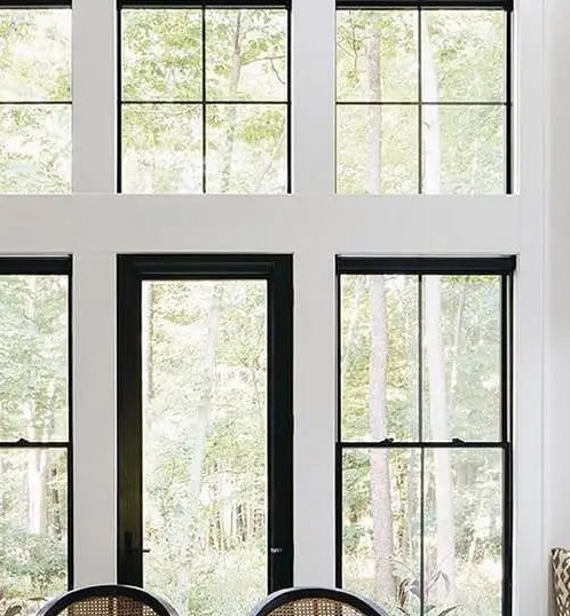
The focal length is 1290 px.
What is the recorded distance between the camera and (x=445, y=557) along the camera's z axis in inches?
228

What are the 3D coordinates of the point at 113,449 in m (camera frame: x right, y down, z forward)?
(-0.76, 0.62, 5.65)

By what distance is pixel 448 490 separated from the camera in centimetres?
583

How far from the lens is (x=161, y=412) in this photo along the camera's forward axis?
5.78 metres

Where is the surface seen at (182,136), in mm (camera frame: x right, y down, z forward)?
(-463, -768, 5868)

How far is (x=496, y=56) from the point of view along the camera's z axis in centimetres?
604

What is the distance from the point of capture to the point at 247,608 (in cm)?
571

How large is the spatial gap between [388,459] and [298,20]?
201 cm

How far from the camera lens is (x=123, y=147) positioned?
19.2 feet

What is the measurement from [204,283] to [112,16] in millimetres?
1258

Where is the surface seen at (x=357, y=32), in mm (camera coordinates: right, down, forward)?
(325, -1242, 5992)

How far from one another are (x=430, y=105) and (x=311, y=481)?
5.84 ft

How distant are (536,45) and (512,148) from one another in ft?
1.53

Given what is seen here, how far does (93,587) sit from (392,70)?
276 centimetres

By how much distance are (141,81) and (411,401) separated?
1.89 m

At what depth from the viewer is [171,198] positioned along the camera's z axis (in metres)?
5.75

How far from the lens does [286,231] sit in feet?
19.0

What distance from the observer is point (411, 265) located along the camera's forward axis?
5.89m
